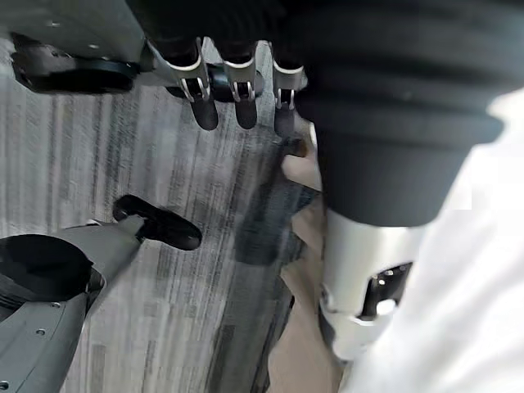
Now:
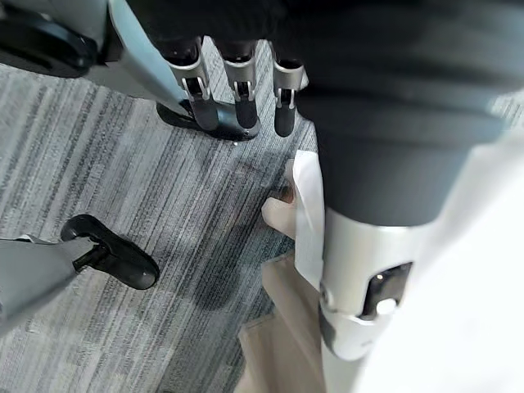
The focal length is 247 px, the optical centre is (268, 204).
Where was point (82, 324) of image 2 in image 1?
[148, 284]
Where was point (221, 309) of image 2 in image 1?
[259, 257]
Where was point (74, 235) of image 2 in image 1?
[125, 214]
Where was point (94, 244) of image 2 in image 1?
[144, 219]
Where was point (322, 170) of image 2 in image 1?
on the gripper
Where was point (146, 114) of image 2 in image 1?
[154, 90]
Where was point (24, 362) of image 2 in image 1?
[109, 321]
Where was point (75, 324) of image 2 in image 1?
[143, 285]
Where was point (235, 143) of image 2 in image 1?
hidden
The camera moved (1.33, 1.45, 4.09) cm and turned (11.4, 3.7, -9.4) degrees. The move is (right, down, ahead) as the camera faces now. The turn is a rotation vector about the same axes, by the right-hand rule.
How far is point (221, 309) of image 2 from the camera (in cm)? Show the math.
In image 1: (259, 257)
Lens distortion: small
Corrected for the turn = (259, 257) rotated by (-11.4, -3.7, 9.4) degrees = (228, 308)
Shift in x = 228 − 221 = 7 px, too small to triangulate
Estimated depth ≈ 62.3 cm
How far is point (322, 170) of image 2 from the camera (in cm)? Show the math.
In image 1: it moves with the camera, so can't triangulate
Estimated depth ≈ 6.7 cm
